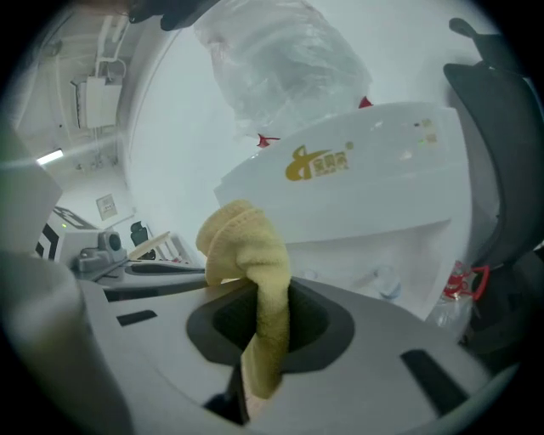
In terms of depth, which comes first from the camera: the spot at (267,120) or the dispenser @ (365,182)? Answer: dispenser @ (365,182)
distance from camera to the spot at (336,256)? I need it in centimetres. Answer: 15.7
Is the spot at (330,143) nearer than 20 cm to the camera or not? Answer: Yes.
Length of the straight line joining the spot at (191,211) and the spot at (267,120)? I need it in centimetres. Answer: 80.4
